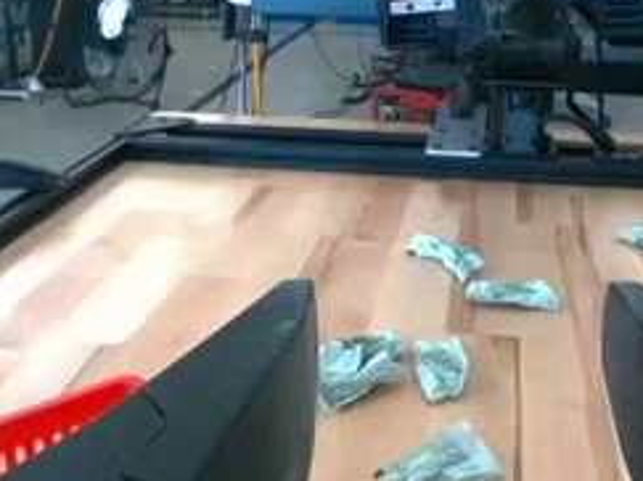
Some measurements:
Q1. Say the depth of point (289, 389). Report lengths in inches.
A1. 3.4 in

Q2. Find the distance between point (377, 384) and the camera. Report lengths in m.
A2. 0.446 m

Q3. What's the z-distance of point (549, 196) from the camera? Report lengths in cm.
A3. 65.7 cm

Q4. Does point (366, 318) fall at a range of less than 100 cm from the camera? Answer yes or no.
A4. Yes

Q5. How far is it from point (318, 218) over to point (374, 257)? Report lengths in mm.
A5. 72 mm

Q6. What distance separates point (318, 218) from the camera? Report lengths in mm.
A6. 629 mm

